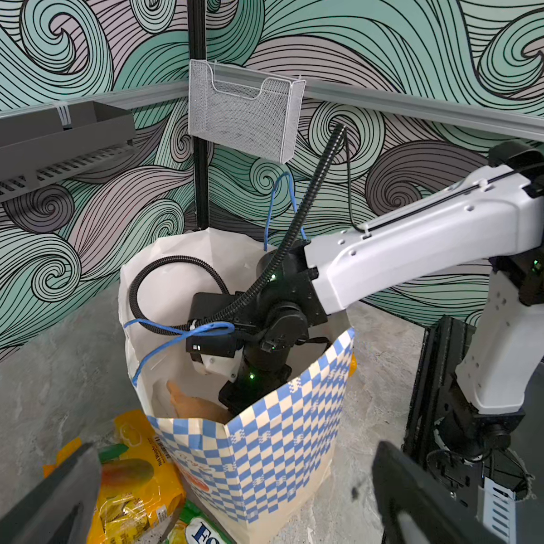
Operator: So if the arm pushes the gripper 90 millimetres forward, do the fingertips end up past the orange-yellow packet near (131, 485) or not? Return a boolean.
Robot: False
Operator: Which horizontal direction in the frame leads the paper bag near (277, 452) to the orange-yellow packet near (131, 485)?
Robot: Left
